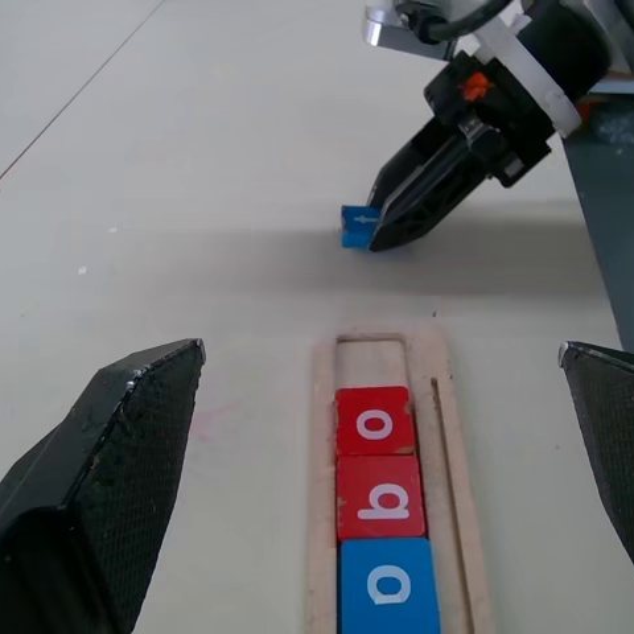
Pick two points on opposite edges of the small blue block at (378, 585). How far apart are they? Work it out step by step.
Actual size ≈ 3.1 cm
Endpoints: (341, 585), (435, 585)
Apparent size = 435 - 341 = 94 px
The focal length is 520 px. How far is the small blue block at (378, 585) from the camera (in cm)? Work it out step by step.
Depth = focal length · actual size / apparent size = 520 · 3.1 / 94 = 17.1 cm
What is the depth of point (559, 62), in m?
0.221
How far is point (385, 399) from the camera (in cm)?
21.3
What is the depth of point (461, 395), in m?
0.222
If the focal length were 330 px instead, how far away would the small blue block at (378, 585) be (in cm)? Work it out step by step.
Depth = focal length · actual size / apparent size = 330 · 3.1 / 94 = 10.9 cm
